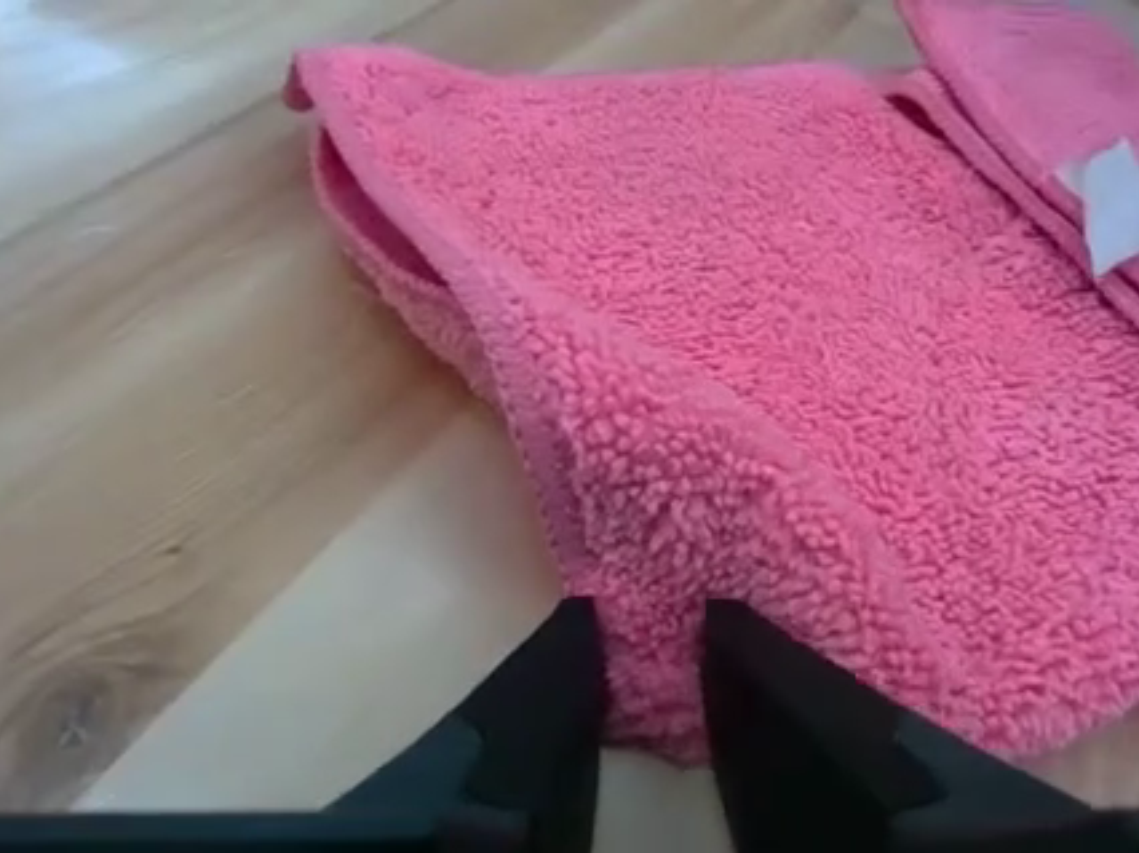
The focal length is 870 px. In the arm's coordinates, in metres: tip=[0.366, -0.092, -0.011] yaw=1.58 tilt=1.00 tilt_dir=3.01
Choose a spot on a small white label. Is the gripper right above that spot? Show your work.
Small white label: pixel (1116, 207)
Spot straight below the gripper: (644, 642)
Offset right in the image ≈ 0.091 m
Offset up in the image ≈ 0.088 m
Image right, in the arm's axes = (cos(yaw), sin(yaw)) = (cos(1.58), sin(1.58)) = (-0.009, 1.000)
Image up, in the arm's axes = (-sin(yaw), cos(yaw)) = (-1.000, -0.009)
Move = offset right × image right + offset up × image up = 0.091 × (-0.009, 1.000) + 0.088 × (-1.000, -0.009) = (-0.089, 0.090) m
Target = tip + move = (0.366, -0.092) + (-0.089, 0.090) = (0.277, -0.002) m
Length of the move = √((-0.089)² + 0.090²) = 0.127 m
Lined up (within 0.02 m)? 0.127 ≥ 0.02, so no
